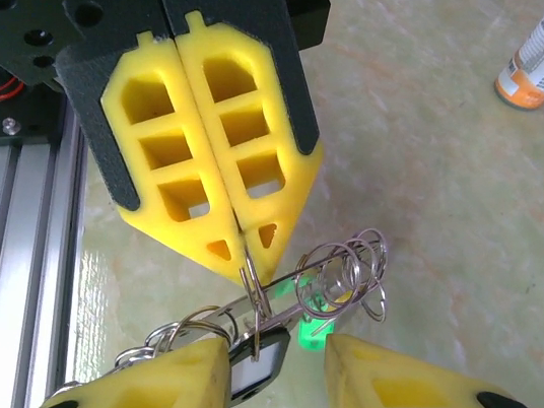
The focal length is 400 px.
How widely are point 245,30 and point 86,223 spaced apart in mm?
251

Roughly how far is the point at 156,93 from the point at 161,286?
207 mm

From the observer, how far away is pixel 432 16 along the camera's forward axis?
1.537 ft

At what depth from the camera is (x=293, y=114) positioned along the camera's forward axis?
3.67 inches

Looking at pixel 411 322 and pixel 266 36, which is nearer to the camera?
pixel 266 36

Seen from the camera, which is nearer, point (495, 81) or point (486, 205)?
point (486, 205)

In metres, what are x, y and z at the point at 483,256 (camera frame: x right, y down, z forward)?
(0.169, 0.042, 0.315)

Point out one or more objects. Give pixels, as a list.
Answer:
- keys (259, 361)
- keyring (349, 261)

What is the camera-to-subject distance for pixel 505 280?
306mm

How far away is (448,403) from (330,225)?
253 mm

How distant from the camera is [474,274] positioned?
30.7 cm

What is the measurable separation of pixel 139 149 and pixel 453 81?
41.0 centimetres

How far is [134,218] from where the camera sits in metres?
0.09

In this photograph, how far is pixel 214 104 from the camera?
0.09 m

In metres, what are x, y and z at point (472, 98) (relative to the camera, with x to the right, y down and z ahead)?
(0.206, -0.108, 0.404)

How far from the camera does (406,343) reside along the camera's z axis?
0.28 m

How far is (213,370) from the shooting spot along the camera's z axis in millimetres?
75

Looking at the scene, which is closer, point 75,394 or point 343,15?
point 75,394
